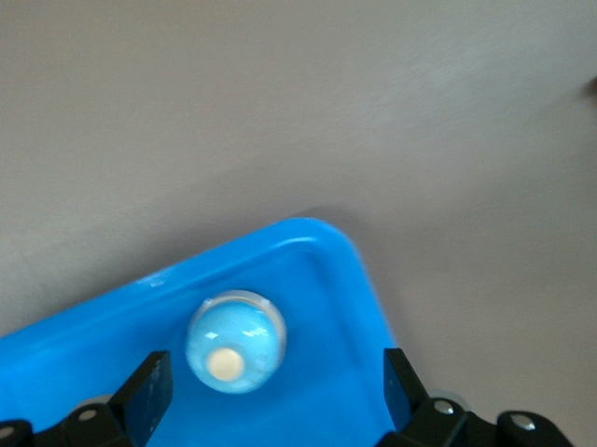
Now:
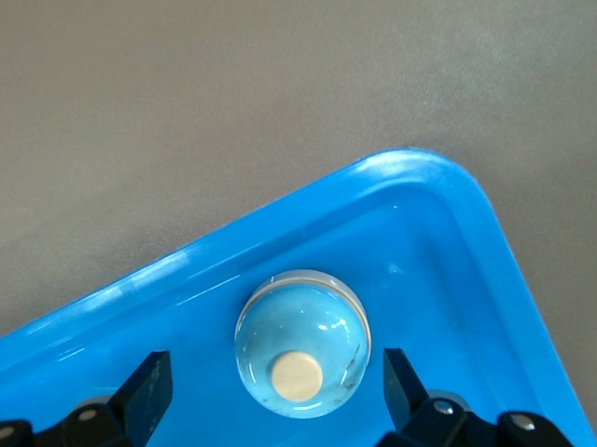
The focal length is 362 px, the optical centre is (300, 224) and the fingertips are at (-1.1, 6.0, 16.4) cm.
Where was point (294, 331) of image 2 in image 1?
[227, 334]
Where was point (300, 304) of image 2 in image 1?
[234, 316]
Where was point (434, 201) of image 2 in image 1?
[323, 253]
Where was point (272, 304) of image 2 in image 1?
[215, 315]
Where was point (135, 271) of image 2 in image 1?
[121, 285]
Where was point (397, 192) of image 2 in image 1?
[300, 245]
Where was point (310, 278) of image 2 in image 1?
[243, 298]
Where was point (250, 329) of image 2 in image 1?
[198, 331]
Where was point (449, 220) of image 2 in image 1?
[333, 266]
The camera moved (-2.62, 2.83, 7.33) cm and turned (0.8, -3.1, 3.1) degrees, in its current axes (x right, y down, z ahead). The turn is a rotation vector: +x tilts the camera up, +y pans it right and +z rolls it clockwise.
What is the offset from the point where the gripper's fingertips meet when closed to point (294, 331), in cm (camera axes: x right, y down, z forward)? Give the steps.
Match in image 1: (227, 334)
Lens distortion: small
Corrected for the turn = (227, 334) rotated by (-0.8, 3.1, -3.1) degrees = (253, 342)
Parallax in x = 253 - 294 = -41 px
Pixels from centre = 253 - 300 = -47 px
Depth = (focal length · move right - pixels from centre · move ahead) / parallax = (362 · (-2.62) - (-47) · 7.33) / (-41) = (-948.44 - (-344.51)) / (-41) = -603.93 / (-41) = 14.7 cm
Right of the camera = (x - centre x) · depth / focal length = (294 - 300) · 14.7 / 362 = -0.2 cm
Down from the camera = (y - centre y) · depth / focal length = (331 - 224) · 14.7 / 362 = 4.3 cm
From the fingertips = (right, down, depth) - fingertips = (-0.2, 4.3, 14.7) - (-1.1, 6.0, 16.4) = (0.9, -1.7, -1.7) cm
Would closing now pinch that exact spot? no
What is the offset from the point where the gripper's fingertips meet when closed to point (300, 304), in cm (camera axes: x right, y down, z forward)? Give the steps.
Match in image 1: (234, 316)
Lens distortion: small
Corrected for the turn = (234, 316) rotated by (-0.8, 3.1, -3.1) degrees = (259, 324)
Parallax in x = 259 - 300 = -41 px
Pixels from centre = 259 - 300 = -41 px
Depth = (focal length · move right - pixels from centre · move ahead) / parallax = (362 · (-2.62) - (-41) · 7.33) / (-41) = (-948.44 - (-300.53)) / (-41) = -647.91 / (-41) = 15.8 cm
Right of the camera = (x - centre x) · depth / focal length = (300 - 300) · 15.8 / 362 = 0.0 cm
Down from the camera = (y - centre y) · depth / focal length = (304 - 224) · 15.8 / 362 = 3.5 cm
From the fingertips = (right, down, depth) - fingertips = (0.0, 3.5, 15.8) - (-1.1, 6.0, 16.4) = (1.1, -2.5, -0.6) cm
Would closing now pinch that exact spot? no
